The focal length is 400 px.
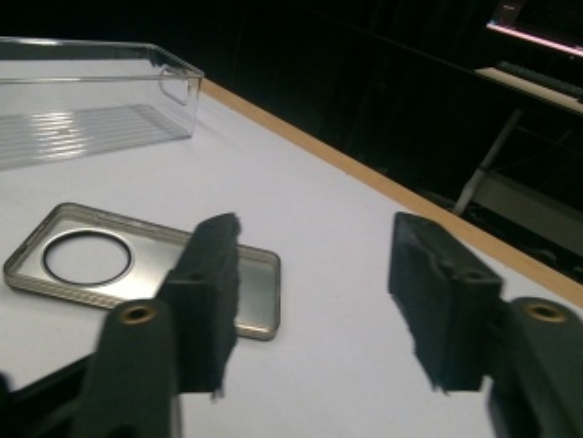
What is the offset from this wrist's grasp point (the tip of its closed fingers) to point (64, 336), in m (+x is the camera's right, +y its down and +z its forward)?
(-0.128, 0.057, 0.097)

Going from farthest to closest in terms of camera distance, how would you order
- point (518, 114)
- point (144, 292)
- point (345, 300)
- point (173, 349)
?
point (518, 114), point (345, 300), point (144, 292), point (173, 349)

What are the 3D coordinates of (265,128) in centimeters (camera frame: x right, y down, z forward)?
(-3.6, -12.1, 53.1)

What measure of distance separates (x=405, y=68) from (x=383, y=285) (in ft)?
4.929

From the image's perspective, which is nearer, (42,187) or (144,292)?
(144,292)

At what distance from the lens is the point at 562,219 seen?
154.3 cm

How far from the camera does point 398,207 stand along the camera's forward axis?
1.468ft

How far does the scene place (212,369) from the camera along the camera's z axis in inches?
2.94

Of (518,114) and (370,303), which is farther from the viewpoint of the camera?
(518,114)

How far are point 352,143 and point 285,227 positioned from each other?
1366 mm

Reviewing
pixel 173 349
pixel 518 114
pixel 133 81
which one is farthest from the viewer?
pixel 518 114

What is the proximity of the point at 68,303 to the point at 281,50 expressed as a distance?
147.9 centimetres

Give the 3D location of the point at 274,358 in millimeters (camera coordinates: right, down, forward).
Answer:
(-10, 83, 236)

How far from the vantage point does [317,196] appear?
41.7cm

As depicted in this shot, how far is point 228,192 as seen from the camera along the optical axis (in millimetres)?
374

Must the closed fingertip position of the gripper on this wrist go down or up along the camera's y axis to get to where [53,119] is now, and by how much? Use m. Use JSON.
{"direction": "up", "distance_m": 0.095}

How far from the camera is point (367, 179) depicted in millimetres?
534

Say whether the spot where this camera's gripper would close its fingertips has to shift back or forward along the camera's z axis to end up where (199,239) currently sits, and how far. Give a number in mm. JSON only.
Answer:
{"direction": "back", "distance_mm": 26}

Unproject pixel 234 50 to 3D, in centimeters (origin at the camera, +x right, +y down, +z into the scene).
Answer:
(-22.5, -65.9, 153.8)

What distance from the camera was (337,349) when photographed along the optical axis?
255 mm

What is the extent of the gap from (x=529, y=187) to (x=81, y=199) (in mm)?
1764

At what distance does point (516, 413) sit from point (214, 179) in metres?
0.350

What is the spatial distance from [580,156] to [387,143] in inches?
29.46

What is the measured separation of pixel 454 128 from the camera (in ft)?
5.671

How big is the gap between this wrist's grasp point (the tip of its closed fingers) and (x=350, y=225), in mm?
279

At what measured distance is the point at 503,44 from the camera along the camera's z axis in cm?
145.2

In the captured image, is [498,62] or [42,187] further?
[498,62]
